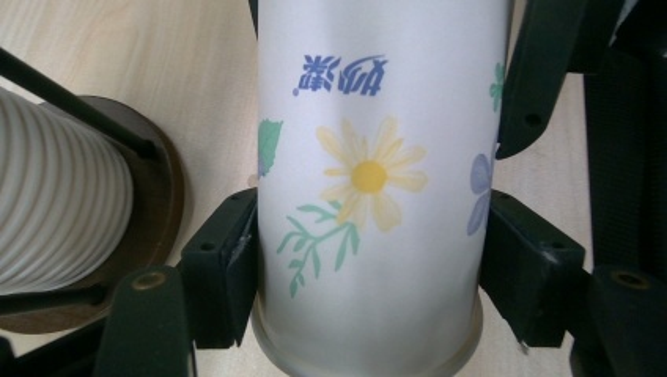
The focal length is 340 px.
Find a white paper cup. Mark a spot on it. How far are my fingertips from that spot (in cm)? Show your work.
Where the fingertips would meet: at (362, 211), depth ~ 11.4 cm
White paper cup: at (370, 179), depth ~ 5.5 cm
Ahead = object depth - fingertip depth = 5.5 - 11.4 = -5.9 cm
Right of the fingertips ~ -0.4 cm
Down from the fingertips ~ -0.9 cm
Distance = sqrt(ahead**2 + right**2 + down**2) = sqrt((-5.9)**2 + (-0.4)**2 + (-0.9)**2) = 6.0 cm
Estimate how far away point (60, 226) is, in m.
0.12
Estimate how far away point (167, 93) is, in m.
0.17
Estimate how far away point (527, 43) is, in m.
0.06
